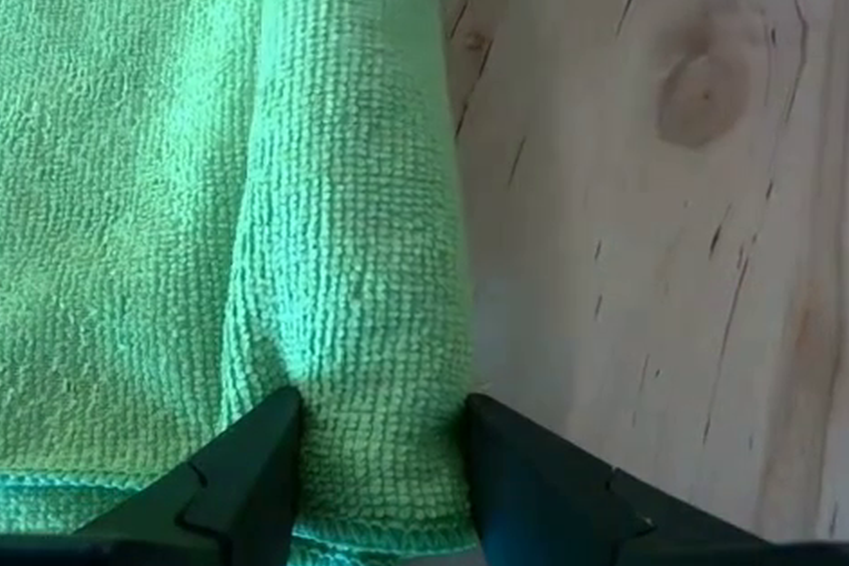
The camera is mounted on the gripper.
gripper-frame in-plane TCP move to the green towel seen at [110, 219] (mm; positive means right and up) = [-65, +30]
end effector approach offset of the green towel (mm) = 44
